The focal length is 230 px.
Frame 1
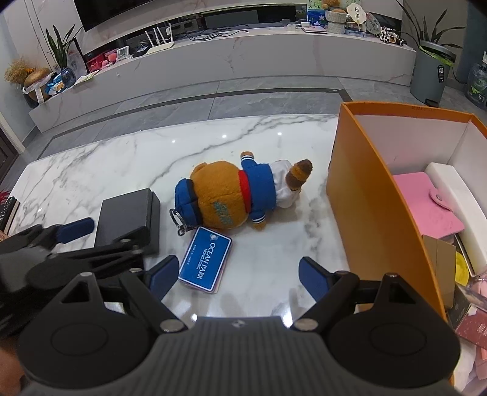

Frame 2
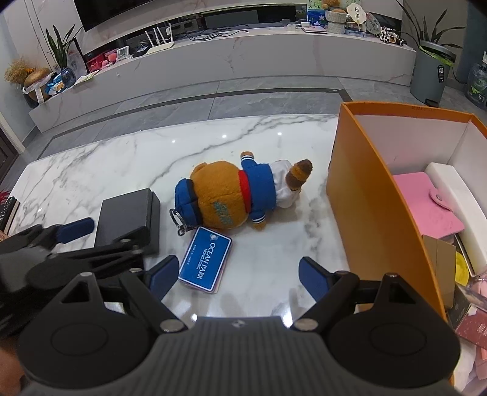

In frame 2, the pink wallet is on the right.
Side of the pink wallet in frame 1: right.
